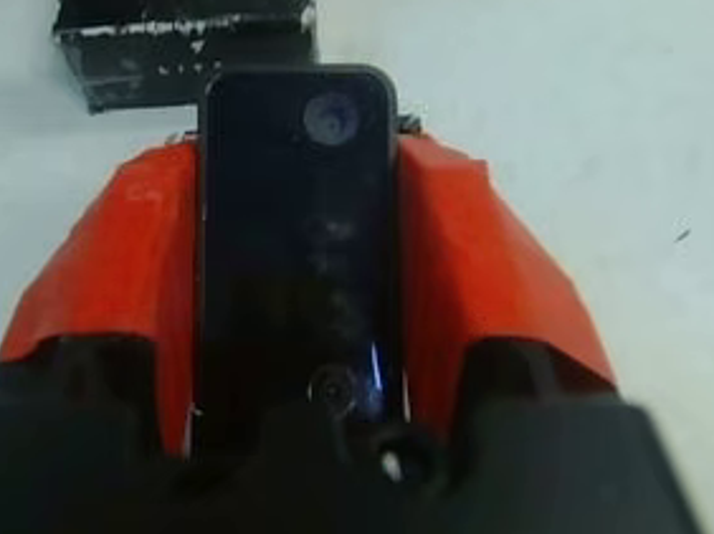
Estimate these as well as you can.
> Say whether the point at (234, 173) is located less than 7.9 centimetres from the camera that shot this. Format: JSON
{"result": false}
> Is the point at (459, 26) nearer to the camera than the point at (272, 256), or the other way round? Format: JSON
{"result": "point at (272, 256)"}
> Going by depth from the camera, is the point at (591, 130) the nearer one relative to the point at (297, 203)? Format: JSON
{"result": false}
